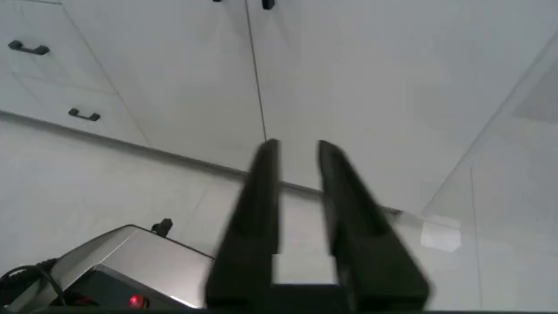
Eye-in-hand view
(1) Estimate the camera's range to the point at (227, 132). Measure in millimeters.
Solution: approximately 721mm
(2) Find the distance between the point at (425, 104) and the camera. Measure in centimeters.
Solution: approximately 48.2cm
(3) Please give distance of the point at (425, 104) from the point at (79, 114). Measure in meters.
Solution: approximately 0.950m
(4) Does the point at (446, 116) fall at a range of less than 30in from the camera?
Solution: yes
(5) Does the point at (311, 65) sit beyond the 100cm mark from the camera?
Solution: no
